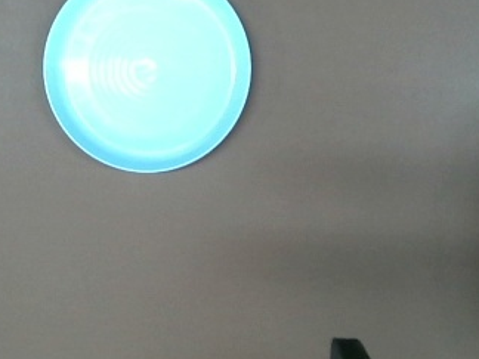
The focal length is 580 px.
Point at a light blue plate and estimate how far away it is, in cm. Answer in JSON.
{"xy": [148, 55], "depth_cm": 52.0}
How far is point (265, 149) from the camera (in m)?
0.530
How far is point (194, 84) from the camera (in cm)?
52.0
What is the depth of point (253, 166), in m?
0.531
